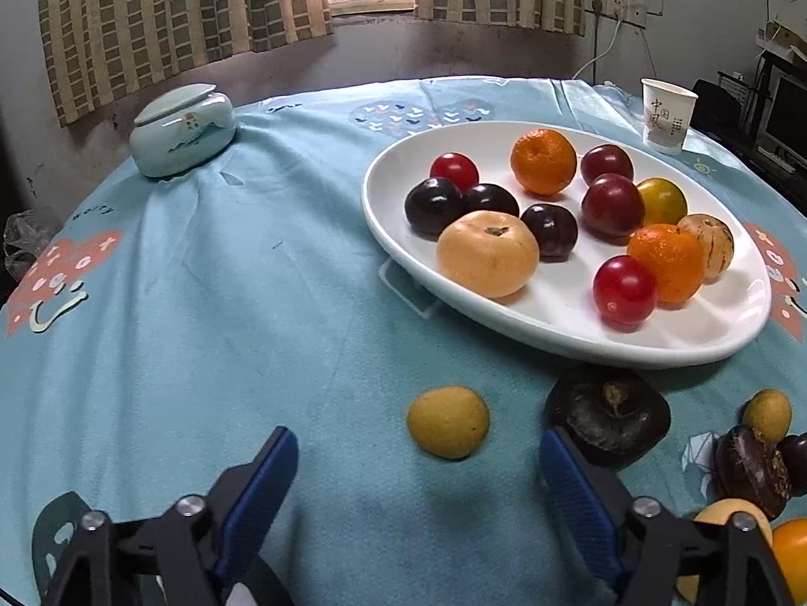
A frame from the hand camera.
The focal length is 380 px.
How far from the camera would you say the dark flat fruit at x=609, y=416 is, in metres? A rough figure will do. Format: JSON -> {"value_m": 0.12}
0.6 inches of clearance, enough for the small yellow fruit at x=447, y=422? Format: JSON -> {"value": false}
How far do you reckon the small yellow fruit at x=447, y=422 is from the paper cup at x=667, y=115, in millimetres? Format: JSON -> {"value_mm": 436}
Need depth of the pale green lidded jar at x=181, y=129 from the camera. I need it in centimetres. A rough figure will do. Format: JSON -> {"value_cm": 30}
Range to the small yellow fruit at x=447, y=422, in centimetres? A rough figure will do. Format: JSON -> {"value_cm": 12}
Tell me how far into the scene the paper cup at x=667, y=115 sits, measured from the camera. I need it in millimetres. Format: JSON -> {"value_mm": 309}
